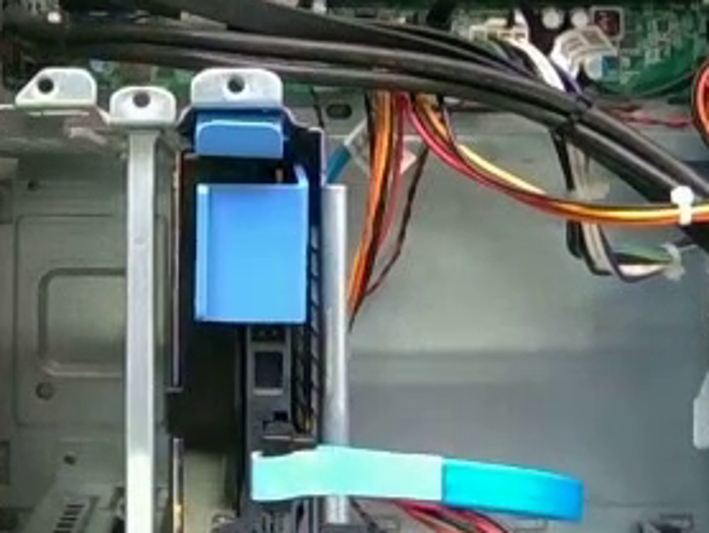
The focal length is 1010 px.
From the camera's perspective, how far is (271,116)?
0.623 feet

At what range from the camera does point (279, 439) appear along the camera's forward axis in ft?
0.646

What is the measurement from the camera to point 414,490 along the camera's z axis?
0.188 m

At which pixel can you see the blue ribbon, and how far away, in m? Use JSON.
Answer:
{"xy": [416, 478], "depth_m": 0.188}

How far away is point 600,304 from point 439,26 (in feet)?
0.386

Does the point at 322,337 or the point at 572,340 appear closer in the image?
the point at 322,337

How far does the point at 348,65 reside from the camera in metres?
0.262

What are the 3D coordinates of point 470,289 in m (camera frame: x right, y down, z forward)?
(0.039, 0.007, 0.357)

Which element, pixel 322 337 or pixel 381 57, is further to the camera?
pixel 381 57

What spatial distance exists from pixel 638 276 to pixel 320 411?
151 mm

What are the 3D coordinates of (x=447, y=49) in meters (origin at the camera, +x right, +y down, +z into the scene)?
(0.025, -0.059, 0.273)

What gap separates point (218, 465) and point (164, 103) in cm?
7.0

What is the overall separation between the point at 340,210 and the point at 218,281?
0.099 ft

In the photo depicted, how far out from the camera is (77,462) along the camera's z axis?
1.112 ft

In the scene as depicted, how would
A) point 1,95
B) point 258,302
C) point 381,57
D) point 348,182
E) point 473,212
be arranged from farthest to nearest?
point 473,212 → point 1,95 → point 348,182 → point 381,57 → point 258,302

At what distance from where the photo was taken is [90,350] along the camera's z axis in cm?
33.7

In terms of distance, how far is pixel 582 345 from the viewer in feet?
1.193

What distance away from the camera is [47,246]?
1.092 feet
